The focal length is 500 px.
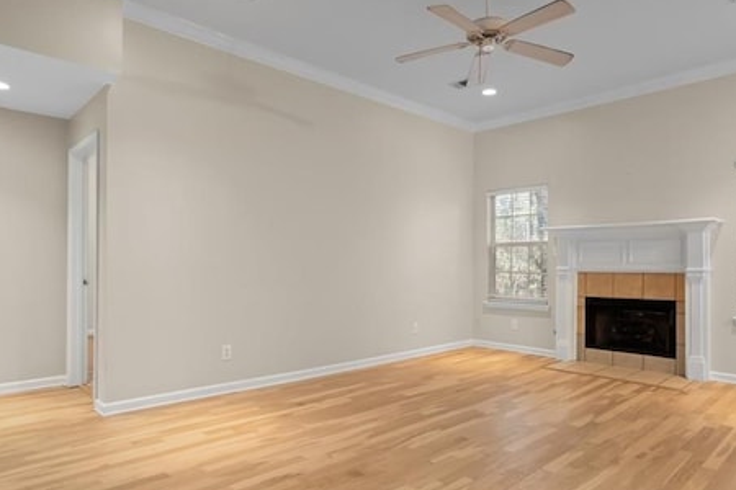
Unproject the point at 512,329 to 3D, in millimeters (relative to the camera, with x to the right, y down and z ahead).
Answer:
(1983, 1150, 6588)

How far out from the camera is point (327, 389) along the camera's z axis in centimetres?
472

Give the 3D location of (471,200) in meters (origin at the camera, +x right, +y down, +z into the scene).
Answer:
(1.54, -0.65, 7.18)

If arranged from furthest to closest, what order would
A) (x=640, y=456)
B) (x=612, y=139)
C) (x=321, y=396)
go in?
(x=612, y=139) → (x=321, y=396) → (x=640, y=456)

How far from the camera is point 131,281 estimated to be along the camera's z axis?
4.11 m

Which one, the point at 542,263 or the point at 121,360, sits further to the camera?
the point at 542,263

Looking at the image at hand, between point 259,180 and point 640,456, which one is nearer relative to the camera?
point 640,456

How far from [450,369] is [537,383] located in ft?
3.34

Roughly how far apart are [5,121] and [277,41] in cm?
254

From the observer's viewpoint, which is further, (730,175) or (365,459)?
(730,175)

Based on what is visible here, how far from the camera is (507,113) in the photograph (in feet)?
21.8

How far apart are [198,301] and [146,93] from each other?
1.77m

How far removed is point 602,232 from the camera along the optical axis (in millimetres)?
5598

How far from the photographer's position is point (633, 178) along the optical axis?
18.1 ft

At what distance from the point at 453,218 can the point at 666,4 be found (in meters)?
3.67

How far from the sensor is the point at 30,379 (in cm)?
483

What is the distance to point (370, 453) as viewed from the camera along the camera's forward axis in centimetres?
308

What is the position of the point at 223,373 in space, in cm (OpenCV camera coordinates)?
(-130, 117, 458)

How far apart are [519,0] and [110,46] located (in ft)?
10.0

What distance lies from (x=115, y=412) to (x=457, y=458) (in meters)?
2.70

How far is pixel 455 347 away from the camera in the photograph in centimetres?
678

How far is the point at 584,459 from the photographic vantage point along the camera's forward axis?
9.40 ft

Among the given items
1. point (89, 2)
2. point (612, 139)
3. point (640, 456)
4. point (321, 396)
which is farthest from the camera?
point (612, 139)
